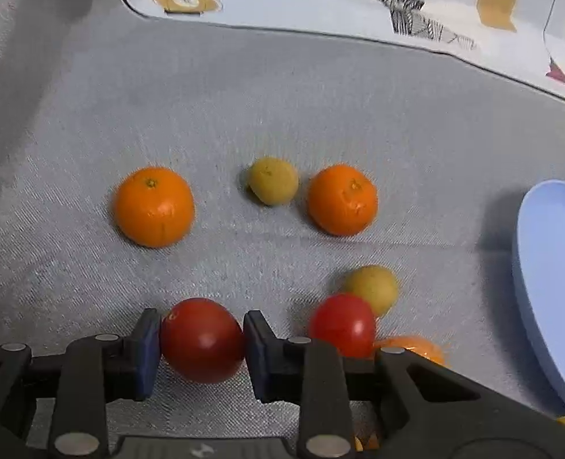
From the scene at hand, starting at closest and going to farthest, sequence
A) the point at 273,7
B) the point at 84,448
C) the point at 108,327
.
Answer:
the point at 84,448 < the point at 108,327 < the point at 273,7

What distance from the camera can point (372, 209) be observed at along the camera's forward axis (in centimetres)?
22.7

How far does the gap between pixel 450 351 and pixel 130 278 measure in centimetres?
17.0

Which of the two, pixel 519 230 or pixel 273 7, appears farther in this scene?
pixel 273 7

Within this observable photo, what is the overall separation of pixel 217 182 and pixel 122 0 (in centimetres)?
18.7

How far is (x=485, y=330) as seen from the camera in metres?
0.226

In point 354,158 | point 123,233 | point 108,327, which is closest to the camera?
point 108,327

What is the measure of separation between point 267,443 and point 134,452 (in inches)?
0.84

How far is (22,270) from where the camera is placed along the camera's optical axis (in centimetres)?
16.0

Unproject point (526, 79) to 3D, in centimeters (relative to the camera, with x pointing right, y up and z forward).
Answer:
(28.6, 16.3, 40.8)

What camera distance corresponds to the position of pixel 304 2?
0.381m

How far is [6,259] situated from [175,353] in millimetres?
92

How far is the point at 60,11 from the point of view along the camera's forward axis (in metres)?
0.193

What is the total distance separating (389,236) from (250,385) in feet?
0.394

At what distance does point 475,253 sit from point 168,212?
0.191 meters

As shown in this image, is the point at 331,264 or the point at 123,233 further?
the point at 331,264

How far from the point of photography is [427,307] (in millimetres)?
225

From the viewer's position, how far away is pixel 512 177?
309 millimetres

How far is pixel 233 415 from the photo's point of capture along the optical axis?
169 millimetres

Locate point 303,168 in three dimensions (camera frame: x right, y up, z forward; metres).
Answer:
(0.013, 0.036, 0.256)

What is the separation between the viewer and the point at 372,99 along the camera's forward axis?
0.312m

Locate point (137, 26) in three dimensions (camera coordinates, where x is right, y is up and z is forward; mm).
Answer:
(-107, 158, 288)

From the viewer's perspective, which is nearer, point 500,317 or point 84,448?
point 84,448
